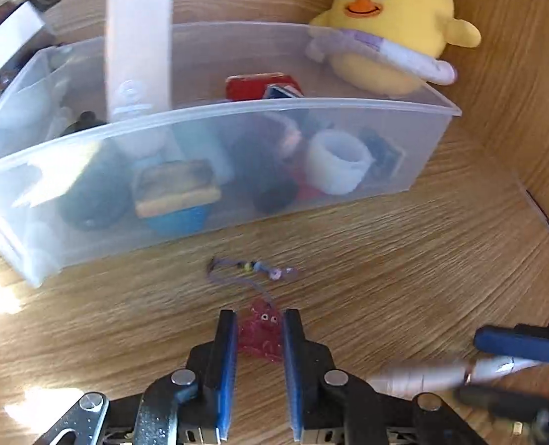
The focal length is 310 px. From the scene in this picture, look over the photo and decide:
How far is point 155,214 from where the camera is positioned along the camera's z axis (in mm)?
132

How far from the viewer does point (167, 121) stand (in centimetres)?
9.6

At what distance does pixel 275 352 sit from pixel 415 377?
2.64 inches

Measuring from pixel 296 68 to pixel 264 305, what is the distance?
0.227 metres

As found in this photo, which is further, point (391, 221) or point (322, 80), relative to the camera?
point (322, 80)

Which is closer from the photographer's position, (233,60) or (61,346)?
(61,346)

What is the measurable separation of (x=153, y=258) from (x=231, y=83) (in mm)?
153

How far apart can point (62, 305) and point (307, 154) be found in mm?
140

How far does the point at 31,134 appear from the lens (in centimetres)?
13.6

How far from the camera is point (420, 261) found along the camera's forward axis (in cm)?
16.8

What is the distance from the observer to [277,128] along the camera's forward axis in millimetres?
120

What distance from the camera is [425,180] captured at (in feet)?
0.739

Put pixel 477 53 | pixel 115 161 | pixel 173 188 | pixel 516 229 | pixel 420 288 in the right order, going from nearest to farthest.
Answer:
pixel 115 161 < pixel 173 188 < pixel 420 288 < pixel 516 229 < pixel 477 53

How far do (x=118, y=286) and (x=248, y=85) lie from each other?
17.5cm

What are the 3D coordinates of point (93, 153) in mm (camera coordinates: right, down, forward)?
(-63, -25, 91)

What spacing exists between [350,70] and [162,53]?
17.9 cm

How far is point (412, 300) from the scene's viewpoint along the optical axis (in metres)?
0.149

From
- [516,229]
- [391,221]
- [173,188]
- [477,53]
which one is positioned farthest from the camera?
[477,53]

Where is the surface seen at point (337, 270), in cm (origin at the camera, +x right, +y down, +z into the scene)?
(3.3, 2.5, 15.6)

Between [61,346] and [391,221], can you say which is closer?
[61,346]

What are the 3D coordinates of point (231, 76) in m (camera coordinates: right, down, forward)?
(-0.037, -0.130, 0.246)

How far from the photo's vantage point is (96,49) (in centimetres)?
17.5

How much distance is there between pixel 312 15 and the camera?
1.098ft
